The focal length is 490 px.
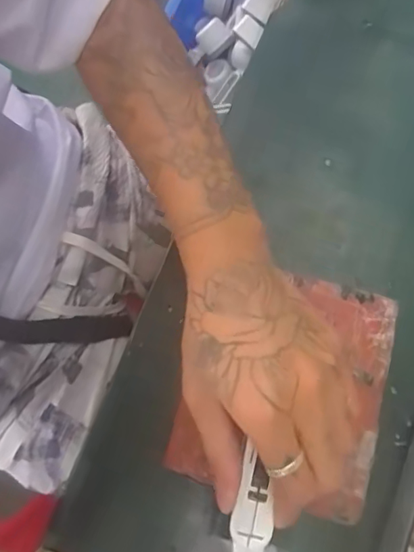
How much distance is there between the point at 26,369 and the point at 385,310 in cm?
35.2

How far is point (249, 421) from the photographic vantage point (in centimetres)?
26.9

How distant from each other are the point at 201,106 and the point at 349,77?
0.138 m

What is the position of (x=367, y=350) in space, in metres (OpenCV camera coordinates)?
(0.110, 0.049, 0.337)

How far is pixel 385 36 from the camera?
1.243 ft

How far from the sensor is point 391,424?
1.221 ft

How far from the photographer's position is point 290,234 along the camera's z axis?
0.392 meters

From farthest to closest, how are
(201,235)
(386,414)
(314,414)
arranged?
(386,414)
(201,235)
(314,414)

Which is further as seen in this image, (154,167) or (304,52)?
(304,52)

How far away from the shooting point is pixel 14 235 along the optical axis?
44.9cm

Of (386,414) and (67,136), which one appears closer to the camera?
(386,414)

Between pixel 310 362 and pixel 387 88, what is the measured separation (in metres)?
0.237

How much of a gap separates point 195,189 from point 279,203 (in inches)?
4.20

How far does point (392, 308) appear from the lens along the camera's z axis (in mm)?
333

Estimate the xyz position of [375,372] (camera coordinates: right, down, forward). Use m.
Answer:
(0.114, 0.063, 0.337)

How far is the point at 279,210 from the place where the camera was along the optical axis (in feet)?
1.272

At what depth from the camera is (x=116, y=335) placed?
0.563 meters

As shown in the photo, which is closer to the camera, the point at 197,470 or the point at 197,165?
the point at 197,165

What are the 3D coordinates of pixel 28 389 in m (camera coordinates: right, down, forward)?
(-0.178, 0.108, 0.532)

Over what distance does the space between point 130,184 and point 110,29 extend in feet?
0.804

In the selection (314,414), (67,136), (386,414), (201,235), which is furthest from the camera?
(67,136)

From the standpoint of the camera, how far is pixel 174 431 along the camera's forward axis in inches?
13.82

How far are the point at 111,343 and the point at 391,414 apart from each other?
1.007 ft
